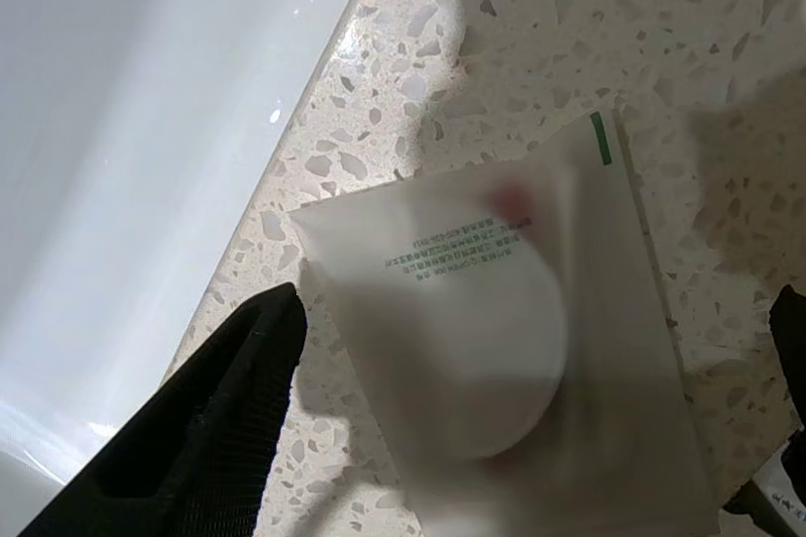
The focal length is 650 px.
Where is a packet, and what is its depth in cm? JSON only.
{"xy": [480, 262], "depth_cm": 12.3}
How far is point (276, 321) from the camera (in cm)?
11.7
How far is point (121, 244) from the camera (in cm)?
29.4
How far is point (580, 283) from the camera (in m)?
0.124
